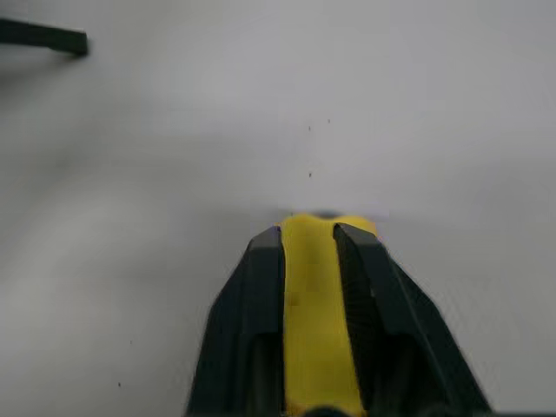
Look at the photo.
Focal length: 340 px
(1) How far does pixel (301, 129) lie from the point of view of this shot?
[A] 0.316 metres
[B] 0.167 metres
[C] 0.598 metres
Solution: [B]
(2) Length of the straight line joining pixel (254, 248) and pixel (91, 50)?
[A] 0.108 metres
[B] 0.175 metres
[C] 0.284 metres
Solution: [B]
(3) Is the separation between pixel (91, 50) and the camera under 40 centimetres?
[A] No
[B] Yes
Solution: [B]
